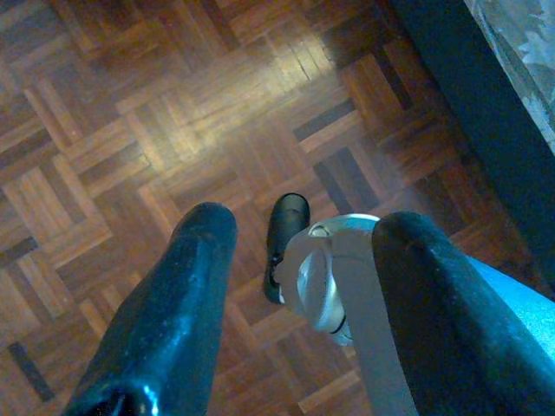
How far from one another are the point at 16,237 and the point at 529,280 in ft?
3.249

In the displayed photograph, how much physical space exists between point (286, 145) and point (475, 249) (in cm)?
41.5

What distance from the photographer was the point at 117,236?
64.5cm

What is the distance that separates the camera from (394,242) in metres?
0.090

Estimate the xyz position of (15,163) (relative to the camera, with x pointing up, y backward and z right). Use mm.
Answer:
(84, -643, -509)

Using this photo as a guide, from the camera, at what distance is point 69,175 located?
0.647 meters

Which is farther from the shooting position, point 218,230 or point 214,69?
point 214,69

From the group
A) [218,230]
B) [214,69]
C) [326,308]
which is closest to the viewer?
[218,230]

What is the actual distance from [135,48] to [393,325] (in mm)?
691

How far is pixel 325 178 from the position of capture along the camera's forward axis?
0.656 metres

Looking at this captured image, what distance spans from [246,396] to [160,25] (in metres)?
0.722

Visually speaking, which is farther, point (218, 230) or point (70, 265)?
point (70, 265)

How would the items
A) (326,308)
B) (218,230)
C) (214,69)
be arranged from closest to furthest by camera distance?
(218,230)
(326,308)
(214,69)

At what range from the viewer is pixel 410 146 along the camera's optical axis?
0.654 m

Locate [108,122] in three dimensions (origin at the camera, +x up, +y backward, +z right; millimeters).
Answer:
(158, -634, -325)

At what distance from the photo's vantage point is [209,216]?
89 millimetres

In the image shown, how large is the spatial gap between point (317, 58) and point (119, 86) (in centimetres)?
36.9

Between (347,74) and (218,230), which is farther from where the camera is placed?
(347,74)

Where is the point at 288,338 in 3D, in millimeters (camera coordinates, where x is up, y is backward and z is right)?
(-253, -672, 7)

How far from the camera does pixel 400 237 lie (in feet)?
0.285

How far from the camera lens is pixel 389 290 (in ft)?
0.315

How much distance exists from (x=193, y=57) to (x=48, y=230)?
42.6cm

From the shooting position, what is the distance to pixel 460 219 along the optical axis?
66.4cm
